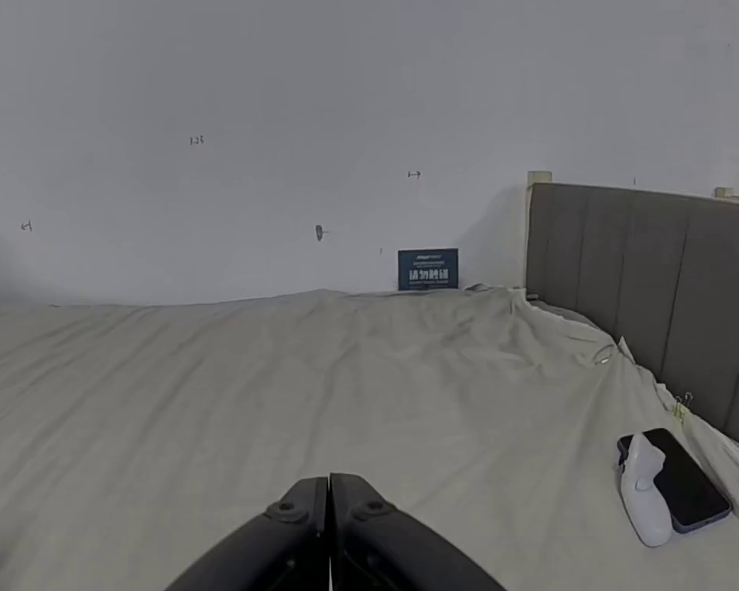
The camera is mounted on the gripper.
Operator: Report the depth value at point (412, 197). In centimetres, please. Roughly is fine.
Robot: 121 cm
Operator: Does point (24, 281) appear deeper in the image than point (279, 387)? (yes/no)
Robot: Yes
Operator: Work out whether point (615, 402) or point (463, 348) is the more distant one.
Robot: Point (463, 348)
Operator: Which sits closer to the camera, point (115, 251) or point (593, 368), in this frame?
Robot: Point (593, 368)
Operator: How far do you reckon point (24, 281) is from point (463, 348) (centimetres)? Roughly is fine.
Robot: 139 cm
